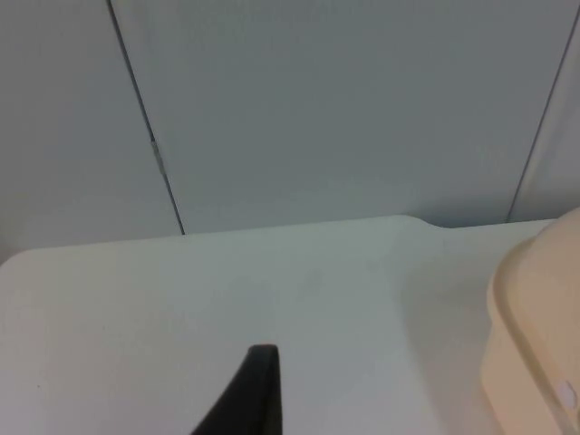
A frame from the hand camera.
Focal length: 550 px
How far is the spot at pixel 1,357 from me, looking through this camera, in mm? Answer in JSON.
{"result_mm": 572}
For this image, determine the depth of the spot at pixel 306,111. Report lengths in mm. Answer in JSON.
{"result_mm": 554}
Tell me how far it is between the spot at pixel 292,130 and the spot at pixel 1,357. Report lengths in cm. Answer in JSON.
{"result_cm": 37.6}
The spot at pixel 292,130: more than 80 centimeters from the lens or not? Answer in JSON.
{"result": false}
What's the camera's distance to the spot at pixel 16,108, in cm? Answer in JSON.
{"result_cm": 52.3}
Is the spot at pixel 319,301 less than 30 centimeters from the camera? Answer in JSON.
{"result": false}
